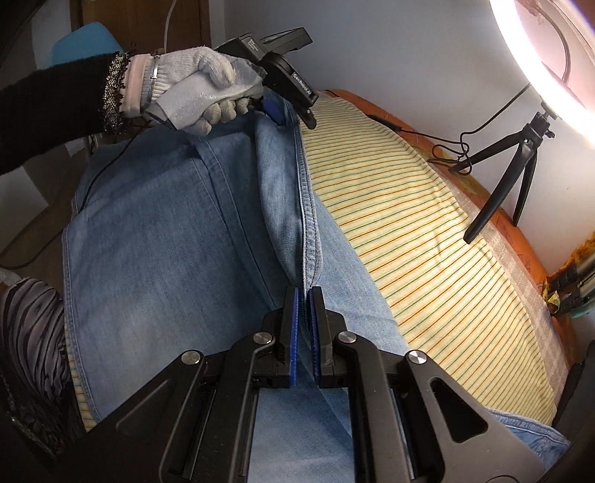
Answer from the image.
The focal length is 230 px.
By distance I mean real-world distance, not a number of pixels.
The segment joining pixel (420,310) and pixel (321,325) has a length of 15 centimetres.
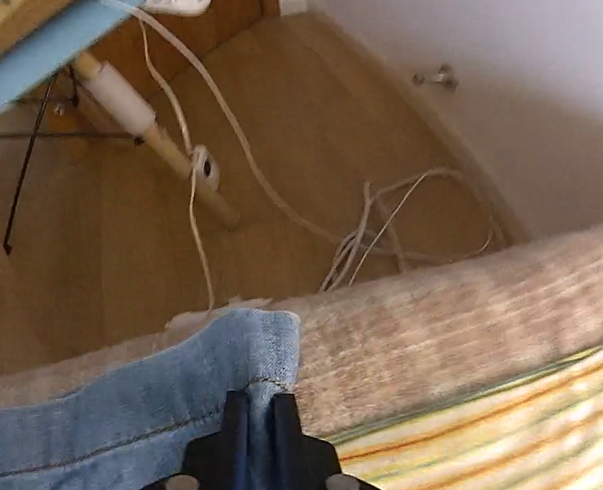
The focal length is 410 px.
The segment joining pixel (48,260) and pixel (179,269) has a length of 33 centimetres.
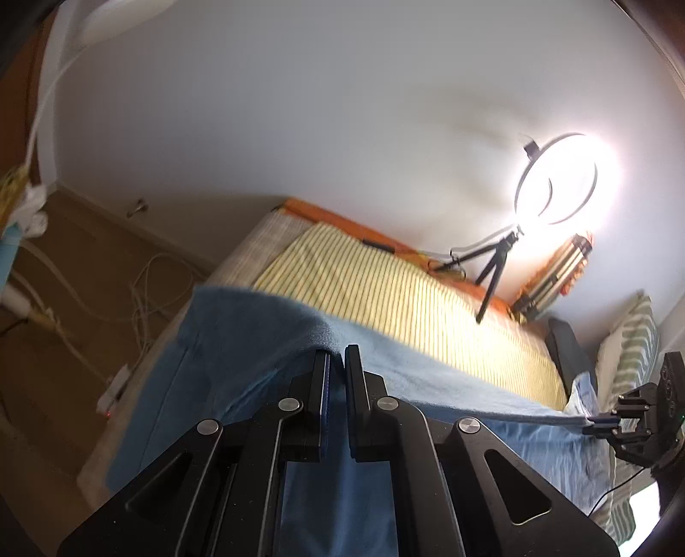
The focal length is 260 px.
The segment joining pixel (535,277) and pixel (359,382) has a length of 64 centimetres.
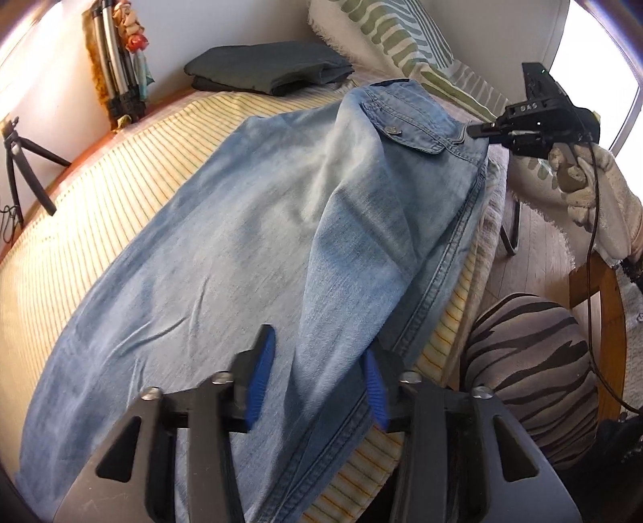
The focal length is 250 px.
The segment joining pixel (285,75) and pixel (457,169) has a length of 26 centimetres.
